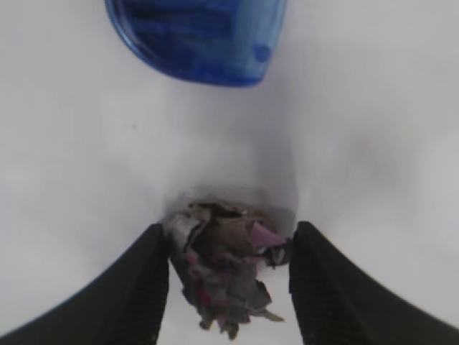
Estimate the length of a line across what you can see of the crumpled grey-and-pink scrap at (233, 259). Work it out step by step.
Real span ≈ 3.8 cm
Endpoints: (212, 201), (254, 316)
Span in the image = √((254 − 212)² + (316 − 201)²) = 122 px
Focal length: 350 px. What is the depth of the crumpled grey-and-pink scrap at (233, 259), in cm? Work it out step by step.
Depth = focal length × real span ÷ span in the image = 350 × 3.8 ÷ 122 = 10.9 cm
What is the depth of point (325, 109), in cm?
10.8
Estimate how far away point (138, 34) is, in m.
0.080
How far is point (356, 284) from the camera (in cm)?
8.0
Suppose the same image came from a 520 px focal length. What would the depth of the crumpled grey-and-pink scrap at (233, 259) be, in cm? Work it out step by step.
Depth = focal length × real span ÷ span in the image = 520 × 3.8 ÷ 122 = 16.2 cm
